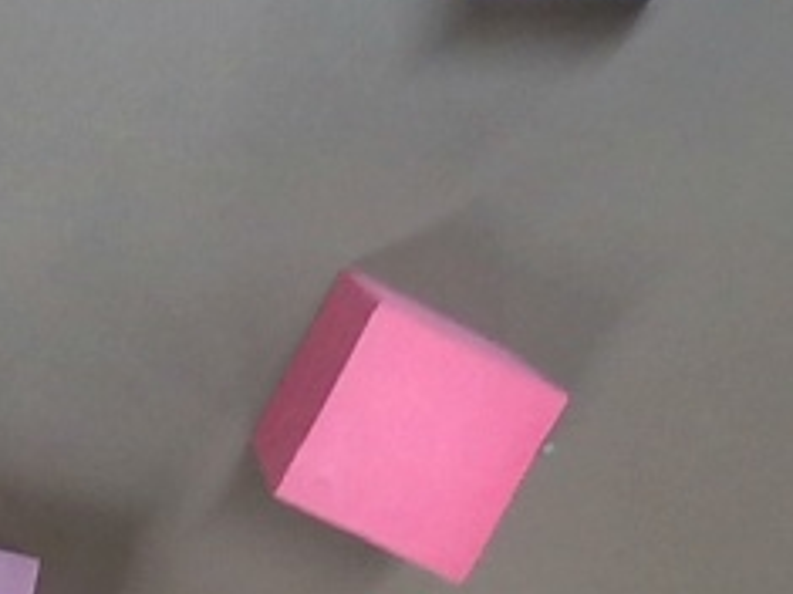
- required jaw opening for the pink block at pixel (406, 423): 0.073 meters
